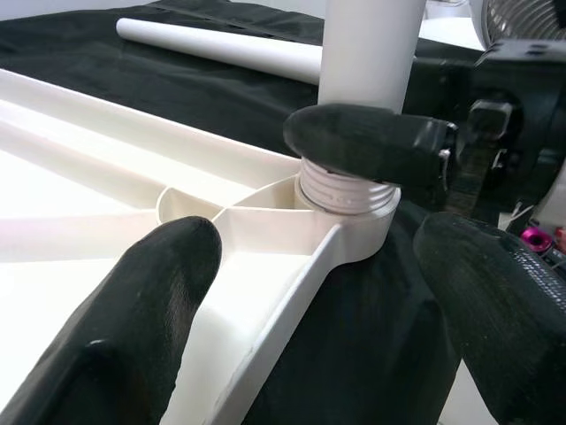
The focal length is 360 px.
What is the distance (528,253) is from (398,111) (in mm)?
92

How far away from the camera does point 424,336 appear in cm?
17.3

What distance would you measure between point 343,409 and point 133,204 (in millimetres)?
162

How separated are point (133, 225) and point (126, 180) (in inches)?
2.29

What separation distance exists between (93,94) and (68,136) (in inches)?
3.73

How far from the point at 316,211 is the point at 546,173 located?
9.1cm

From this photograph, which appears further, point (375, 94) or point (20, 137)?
point (20, 137)

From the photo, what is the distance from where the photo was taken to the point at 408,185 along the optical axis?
0.429 feet

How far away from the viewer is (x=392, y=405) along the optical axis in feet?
0.499

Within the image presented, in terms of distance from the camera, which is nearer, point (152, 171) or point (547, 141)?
point (547, 141)

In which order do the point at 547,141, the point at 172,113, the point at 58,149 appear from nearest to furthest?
1. the point at 547,141
2. the point at 58,149
3. the point at 172,113

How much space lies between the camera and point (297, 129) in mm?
147

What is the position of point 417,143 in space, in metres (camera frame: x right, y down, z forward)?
(0.043, -0.021, 0.120)

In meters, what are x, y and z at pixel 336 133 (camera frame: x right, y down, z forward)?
(0.017, -0.028, 0.133)

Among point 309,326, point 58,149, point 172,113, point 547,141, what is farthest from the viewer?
point 172,113

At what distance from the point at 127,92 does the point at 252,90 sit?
12.0cm

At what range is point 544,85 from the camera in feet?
0.363

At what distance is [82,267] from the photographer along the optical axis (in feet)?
0.582

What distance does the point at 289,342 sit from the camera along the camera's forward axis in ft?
0.544

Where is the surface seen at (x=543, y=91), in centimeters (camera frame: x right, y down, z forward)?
(7.8, -3.6, 11.1)

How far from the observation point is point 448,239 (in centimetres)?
8.4

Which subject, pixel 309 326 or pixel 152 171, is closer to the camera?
pixel 309 326

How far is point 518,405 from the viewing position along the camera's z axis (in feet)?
0.204
